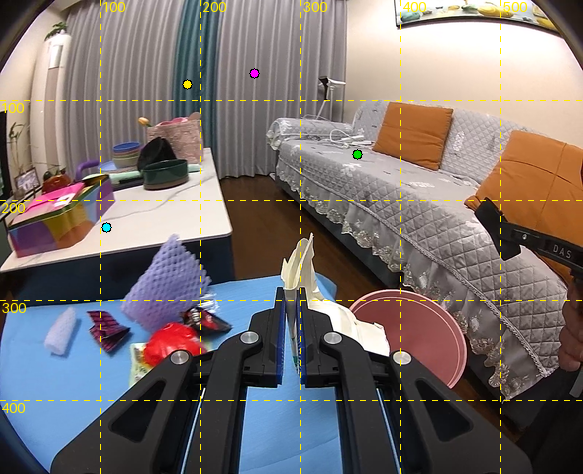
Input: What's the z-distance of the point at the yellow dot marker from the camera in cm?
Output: 146.4 cm
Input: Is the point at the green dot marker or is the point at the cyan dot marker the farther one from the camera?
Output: The point at the green dot marker
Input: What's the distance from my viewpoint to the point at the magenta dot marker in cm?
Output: 165.6 cm
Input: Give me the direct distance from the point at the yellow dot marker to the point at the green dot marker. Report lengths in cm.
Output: 157.3 cm
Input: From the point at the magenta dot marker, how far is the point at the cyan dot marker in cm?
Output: 201.0 cm
